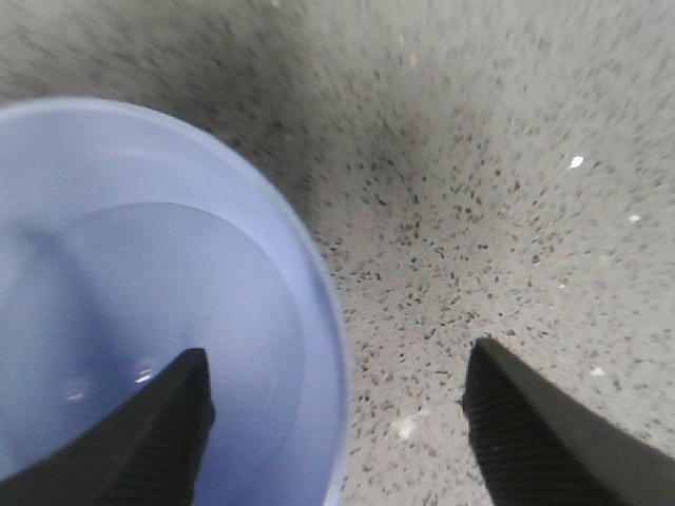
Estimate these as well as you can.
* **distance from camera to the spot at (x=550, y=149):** 20 cm.
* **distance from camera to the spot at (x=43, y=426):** 18 cm.
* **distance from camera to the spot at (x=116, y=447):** 8 cm.
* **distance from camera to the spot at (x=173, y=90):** 21 cm.
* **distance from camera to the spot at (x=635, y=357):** 19 cm.
